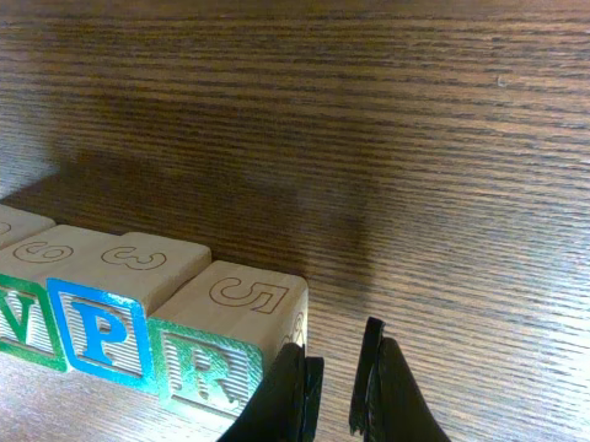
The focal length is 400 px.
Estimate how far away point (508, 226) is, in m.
0.089
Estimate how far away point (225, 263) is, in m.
0.118
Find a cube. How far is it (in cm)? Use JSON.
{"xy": [9, 275], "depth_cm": 10.4}
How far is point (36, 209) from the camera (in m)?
0.137
